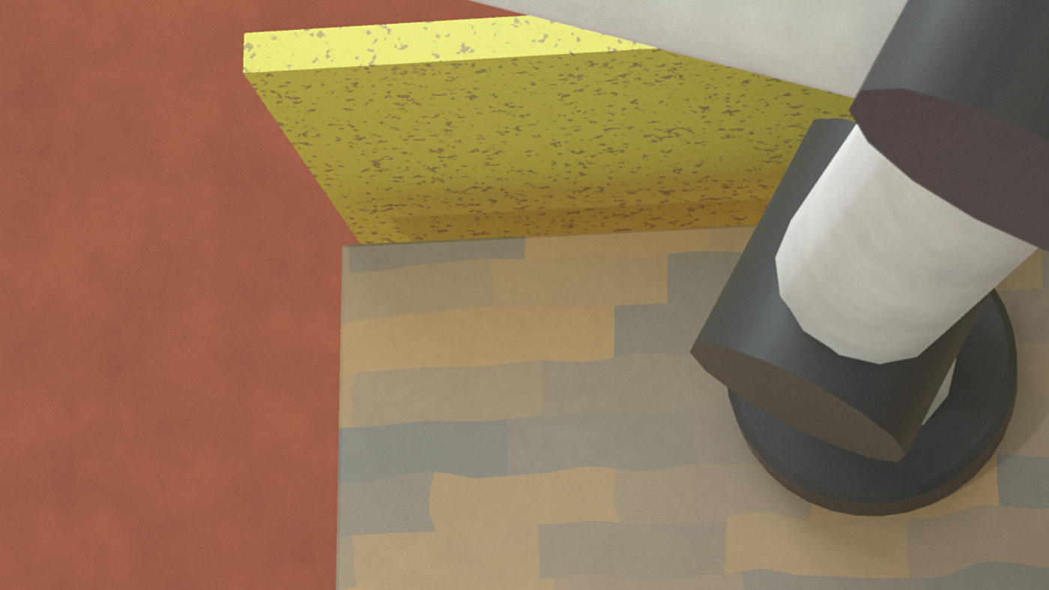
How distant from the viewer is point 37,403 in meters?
2.40

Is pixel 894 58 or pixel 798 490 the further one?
pixel 798 490

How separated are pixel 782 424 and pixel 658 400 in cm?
7.7

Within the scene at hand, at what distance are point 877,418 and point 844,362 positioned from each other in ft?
0.10

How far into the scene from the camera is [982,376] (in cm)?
149.7

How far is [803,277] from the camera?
1.29m

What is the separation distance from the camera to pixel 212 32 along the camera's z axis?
2.46 metres

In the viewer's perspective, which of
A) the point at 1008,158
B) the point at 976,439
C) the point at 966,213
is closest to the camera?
the point at 1008,158

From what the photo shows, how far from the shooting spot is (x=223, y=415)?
7.773 feet

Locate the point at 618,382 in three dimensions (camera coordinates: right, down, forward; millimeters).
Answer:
(47, 44, 1562)

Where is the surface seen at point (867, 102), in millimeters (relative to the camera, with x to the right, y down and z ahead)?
(104, -58, 940)

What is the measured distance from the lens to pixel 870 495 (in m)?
1.49

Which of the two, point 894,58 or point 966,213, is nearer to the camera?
point 894,58

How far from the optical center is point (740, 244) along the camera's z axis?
1573 mm

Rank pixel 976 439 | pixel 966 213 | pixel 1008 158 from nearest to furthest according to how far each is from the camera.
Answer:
1. pixel 1008 158
2. pixel 966 213
3. pixel 976 439

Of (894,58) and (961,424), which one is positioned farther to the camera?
(961,424)

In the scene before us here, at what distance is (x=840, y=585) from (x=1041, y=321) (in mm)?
166

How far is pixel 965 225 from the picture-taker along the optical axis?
1.07 meters

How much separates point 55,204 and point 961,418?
1.12m

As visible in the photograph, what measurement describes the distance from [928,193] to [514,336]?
537 millimetres

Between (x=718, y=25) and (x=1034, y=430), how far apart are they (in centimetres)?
58.1

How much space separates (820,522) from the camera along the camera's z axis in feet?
5.00

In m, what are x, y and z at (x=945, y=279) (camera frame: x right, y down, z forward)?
(0.157, -0.006, 1.158)
